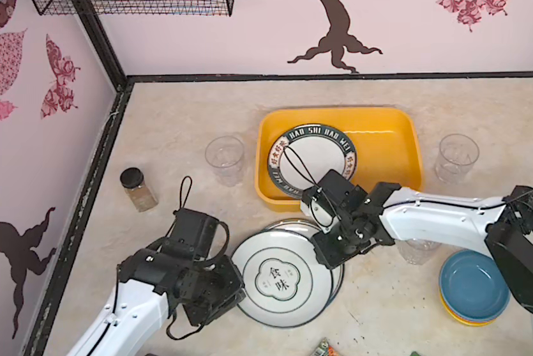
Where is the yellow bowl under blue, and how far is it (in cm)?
(470, 323), 79.7 cm
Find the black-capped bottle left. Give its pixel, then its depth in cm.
(141, 197), 94.5 cm
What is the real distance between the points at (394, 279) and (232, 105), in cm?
58.8
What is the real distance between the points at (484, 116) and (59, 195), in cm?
98.0
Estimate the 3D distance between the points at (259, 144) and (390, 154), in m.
0.30
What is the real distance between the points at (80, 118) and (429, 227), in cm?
85.9
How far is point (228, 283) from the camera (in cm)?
73.7
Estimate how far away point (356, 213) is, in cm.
68.2
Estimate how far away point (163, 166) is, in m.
1.07
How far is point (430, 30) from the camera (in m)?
1.19
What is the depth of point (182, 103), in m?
1.20
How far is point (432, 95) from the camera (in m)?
1.20
